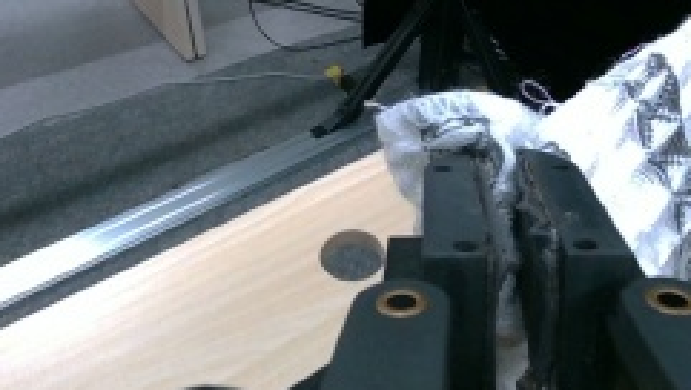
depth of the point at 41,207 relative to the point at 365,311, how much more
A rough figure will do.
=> 4 ft
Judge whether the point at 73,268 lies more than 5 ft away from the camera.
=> no
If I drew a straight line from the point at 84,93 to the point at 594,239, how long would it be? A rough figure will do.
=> 6 ft
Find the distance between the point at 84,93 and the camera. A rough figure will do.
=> 5 ft
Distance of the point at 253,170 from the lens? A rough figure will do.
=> 5 ft
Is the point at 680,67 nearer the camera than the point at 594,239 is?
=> no
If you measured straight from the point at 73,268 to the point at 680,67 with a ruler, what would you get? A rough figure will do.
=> 4 ft
